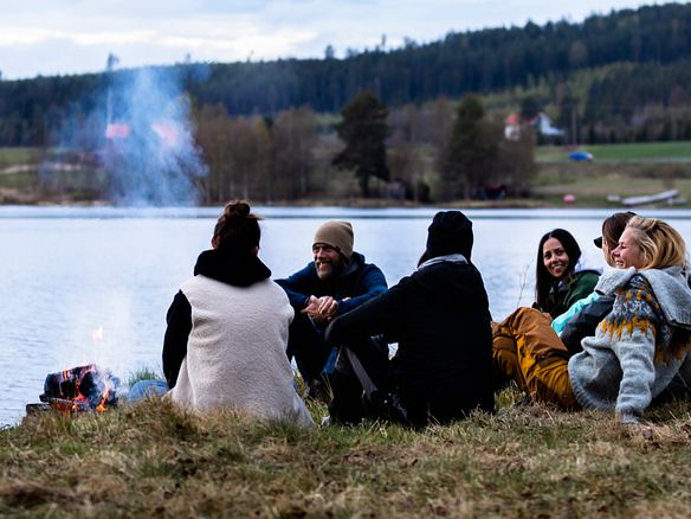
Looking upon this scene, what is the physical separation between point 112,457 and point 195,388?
4.38ft

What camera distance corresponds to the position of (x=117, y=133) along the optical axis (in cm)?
6092

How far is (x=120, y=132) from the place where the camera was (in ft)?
198

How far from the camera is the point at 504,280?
2713 centimetres

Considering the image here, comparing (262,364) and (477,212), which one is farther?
(477,212)

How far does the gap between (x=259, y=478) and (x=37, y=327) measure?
48.2 feet

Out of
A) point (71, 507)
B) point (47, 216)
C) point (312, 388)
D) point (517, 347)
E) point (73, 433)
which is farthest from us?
point (47, 216)

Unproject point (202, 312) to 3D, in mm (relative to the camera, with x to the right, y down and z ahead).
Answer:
(-769, 284, 6965)

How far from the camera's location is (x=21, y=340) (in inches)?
705

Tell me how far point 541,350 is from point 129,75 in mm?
63804

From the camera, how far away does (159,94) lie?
5686 cm

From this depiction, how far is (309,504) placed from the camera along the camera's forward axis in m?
5.20

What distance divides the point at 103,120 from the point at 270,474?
234 feet

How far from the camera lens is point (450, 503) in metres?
5.25

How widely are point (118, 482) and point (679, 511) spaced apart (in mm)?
2301

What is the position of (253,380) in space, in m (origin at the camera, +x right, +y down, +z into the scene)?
(-0.50, 0.66, 7.02)

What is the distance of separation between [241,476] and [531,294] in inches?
689

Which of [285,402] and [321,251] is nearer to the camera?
[285,402]

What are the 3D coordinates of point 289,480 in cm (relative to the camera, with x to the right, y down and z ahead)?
(-24, 95, 555)

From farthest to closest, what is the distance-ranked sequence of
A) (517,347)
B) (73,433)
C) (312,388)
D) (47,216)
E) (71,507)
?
(47,216) > (312,388) > (517,347) > (73,433) > (71,507)

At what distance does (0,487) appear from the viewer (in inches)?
209

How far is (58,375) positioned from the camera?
31.6 feet

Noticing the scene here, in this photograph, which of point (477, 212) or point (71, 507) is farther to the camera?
point (477, 212)
